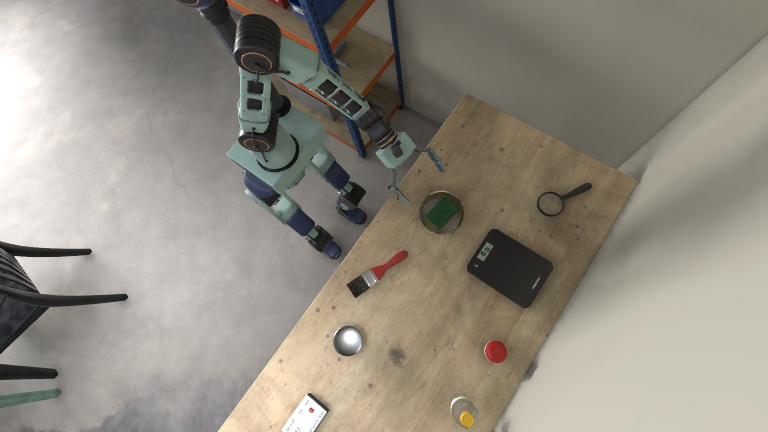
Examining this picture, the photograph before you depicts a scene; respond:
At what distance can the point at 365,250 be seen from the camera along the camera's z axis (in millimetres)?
1272

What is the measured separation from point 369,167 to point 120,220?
163.4 centimetres

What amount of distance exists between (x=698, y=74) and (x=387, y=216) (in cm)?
103.9

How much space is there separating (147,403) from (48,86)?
2.466 meters

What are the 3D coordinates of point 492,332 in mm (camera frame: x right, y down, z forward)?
(327, 351, 1151)

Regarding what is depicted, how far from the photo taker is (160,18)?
2.941m

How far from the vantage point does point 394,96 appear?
7.789ft

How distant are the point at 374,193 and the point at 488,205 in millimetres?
1112

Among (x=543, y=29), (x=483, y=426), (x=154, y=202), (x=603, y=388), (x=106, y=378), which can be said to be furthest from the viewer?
(x=154, y=202)

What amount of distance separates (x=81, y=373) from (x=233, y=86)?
1.984m

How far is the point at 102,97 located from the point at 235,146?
221.9 centimetres

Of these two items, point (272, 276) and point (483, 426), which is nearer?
point (483, 426)

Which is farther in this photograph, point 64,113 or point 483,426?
point 64,113

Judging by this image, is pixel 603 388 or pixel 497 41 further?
pixel 497 41

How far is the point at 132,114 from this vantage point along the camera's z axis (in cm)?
269.1

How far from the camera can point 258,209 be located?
7.734 ft

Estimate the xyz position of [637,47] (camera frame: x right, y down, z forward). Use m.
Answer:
(0.793, -0.527, 1.194)

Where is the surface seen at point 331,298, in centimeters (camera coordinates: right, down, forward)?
(-17.0, 26.7, 123.7)

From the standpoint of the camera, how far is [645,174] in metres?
1.231

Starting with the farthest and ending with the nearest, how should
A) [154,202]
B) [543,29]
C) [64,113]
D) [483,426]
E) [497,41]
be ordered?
[64,113], [154,202], [497,41], [543,29], [483,426]

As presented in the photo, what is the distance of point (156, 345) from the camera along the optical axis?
2.173 meters

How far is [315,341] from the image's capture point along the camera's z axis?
1202mm

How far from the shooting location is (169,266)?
2.310 metres
